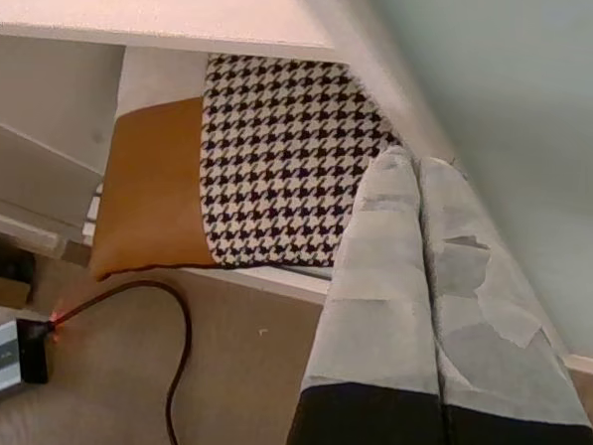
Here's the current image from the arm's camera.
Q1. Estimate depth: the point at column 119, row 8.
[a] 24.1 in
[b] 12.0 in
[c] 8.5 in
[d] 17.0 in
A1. [d]

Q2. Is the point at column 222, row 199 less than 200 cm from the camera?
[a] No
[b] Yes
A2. [b]

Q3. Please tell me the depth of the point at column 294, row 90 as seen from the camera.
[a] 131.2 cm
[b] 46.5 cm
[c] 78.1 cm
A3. [c]

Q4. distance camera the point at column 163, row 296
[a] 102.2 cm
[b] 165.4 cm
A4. [a]

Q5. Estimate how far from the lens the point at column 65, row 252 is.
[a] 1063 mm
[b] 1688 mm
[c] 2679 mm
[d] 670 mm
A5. [a]

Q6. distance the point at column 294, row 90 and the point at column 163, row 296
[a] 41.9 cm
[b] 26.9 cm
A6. [a]

